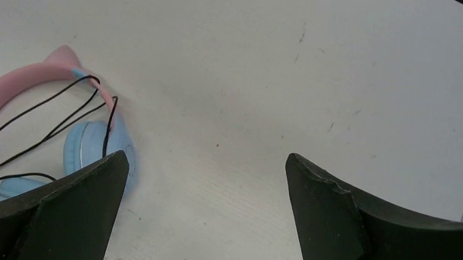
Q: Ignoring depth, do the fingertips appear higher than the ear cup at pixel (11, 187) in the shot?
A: yes
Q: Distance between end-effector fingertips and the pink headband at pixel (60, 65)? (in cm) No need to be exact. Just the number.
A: 28
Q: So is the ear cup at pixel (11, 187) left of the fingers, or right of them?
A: left
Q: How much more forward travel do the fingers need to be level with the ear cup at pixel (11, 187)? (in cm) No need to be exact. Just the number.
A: 4
